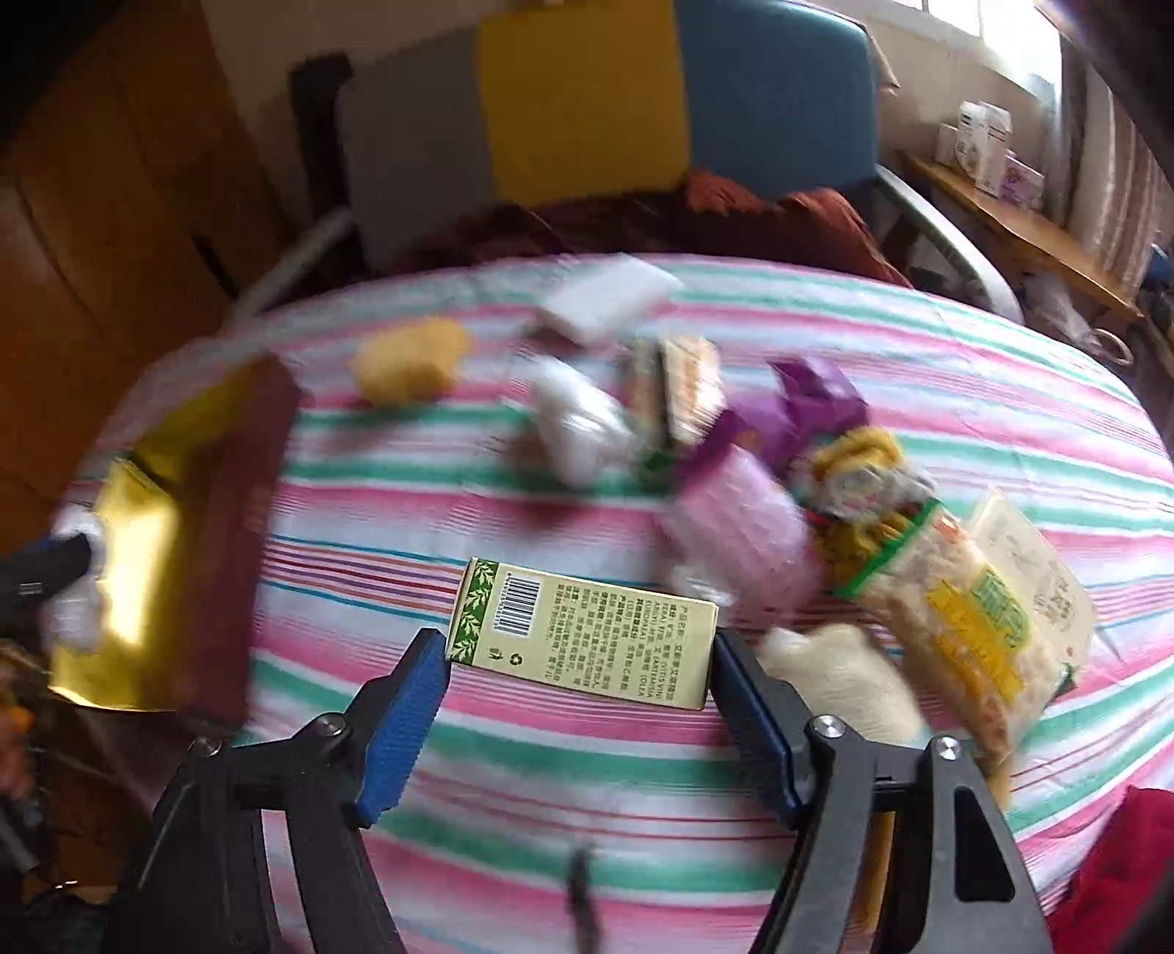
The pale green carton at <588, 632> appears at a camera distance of 11.1 cm.
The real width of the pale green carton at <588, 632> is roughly 2.9 cm.
